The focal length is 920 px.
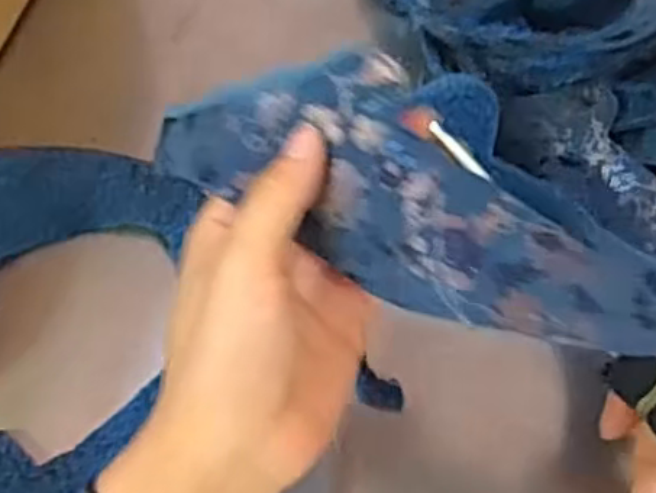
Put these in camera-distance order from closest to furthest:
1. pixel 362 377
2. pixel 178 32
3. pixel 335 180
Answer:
1. pixel 335 180
2. pixel 362 377
3. pixel 178 32

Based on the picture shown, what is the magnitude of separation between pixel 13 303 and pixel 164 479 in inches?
7.36

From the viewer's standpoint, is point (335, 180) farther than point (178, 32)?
No

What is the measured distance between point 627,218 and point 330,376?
0.179 m

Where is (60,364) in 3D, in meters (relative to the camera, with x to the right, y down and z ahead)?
(-0.126, 0.055, 0.438)

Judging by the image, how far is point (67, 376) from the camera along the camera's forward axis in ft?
1.436

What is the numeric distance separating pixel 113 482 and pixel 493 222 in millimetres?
143

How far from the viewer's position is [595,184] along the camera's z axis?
422mm

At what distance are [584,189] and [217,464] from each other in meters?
0.228

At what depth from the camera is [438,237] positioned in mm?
291

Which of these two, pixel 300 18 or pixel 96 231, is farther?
pixel 300 18

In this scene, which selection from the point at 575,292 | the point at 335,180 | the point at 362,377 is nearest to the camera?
the point at 575,292

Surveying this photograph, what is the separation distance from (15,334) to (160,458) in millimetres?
179

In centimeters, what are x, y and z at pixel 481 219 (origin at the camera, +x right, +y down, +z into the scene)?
(4.9, -0.9, 29.0)

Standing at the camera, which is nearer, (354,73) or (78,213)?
(354,73)

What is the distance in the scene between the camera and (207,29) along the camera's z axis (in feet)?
1.744

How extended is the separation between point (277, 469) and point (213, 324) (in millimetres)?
52

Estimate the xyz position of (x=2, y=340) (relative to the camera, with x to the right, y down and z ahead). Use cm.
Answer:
(-15.1, 4.3, 43.2)

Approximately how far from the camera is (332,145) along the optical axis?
31.6cm

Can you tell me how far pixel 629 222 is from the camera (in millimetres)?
417

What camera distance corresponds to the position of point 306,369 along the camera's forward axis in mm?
309

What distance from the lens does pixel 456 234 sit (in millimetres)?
290

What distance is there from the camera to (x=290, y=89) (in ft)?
1.054
